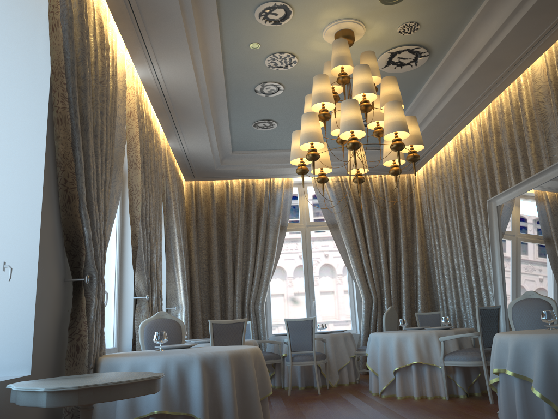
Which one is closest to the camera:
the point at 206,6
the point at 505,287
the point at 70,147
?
the point at 70,147

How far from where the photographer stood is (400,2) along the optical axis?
5221 mm

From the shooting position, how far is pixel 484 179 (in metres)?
7.81

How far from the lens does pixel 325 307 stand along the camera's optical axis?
1651cm

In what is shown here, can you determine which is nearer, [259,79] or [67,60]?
[67,60]

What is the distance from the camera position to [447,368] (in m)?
6.25

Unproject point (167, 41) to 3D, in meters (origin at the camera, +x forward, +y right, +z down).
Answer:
(5.24, -1.22, -1.82)

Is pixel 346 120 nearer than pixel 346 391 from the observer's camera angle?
Yes

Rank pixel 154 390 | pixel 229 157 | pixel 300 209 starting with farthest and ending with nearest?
pixel 300 209, pixel 229 157, pixel 154 390

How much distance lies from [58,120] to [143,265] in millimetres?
2706

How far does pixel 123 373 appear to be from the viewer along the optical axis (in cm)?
292

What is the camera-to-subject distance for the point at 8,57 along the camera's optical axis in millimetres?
3734

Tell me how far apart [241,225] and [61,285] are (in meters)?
6.27

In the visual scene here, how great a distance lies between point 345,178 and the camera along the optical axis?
10443 millimetres

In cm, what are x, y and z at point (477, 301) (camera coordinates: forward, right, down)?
(799, 328, 152)

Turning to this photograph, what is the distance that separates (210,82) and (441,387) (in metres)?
4.98

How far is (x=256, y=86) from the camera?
6.87 metres

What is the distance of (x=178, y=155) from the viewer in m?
8.64

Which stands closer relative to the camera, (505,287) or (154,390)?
(154,390)

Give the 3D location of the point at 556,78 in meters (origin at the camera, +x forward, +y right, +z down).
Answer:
(5.93, 3.41, -1.60)

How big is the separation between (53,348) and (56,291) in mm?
416

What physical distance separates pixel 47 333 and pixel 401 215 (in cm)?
802

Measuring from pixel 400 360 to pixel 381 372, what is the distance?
13.8 inches
